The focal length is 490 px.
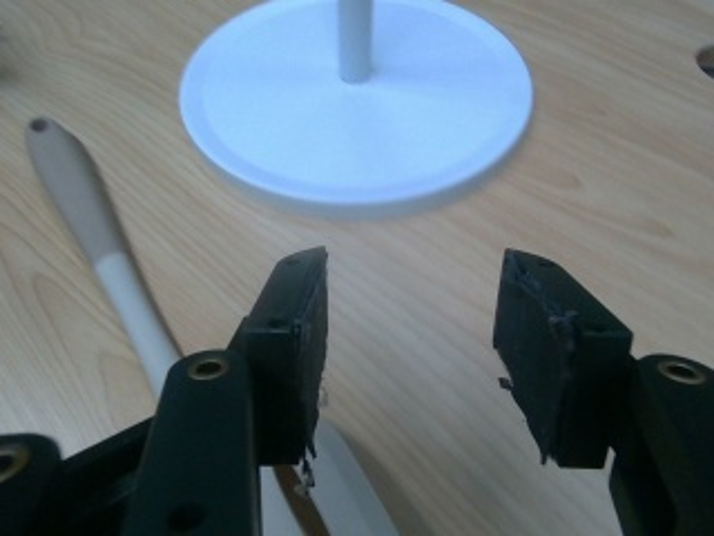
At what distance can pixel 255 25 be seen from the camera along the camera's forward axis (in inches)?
12.70

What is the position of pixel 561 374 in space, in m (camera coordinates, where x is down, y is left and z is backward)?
(0.017, -0.032, -0.075)

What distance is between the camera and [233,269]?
22.7 cm

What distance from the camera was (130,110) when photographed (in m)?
0.293

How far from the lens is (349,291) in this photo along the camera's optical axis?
219mm

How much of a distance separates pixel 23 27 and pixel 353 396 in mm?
359

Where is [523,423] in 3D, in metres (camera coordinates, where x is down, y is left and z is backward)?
(0.060, -0.064, -0.185)

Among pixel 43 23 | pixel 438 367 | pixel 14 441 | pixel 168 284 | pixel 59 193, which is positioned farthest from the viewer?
pixel 43 23

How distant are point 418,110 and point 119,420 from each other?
0.213m

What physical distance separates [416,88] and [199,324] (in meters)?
0.182

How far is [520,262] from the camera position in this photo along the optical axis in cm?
9.6

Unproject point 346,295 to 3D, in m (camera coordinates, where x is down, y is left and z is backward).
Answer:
(0.013, 0.004, -0.218)

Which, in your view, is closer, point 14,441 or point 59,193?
point 14,441

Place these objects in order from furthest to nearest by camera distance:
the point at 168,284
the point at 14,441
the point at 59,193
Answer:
the point at 59,193 > the point at 168,284 > the point at 14,441

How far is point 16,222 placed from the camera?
0.245m

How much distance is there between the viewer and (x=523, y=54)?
1.049 ft

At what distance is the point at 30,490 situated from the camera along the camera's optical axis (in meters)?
0.052

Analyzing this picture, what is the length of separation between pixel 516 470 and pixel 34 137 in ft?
0.945

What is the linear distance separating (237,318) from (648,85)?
0.286 metres

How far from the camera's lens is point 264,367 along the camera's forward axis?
0.076 m

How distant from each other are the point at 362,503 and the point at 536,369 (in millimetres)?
89

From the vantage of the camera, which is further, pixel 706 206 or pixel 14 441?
pixel 706 206
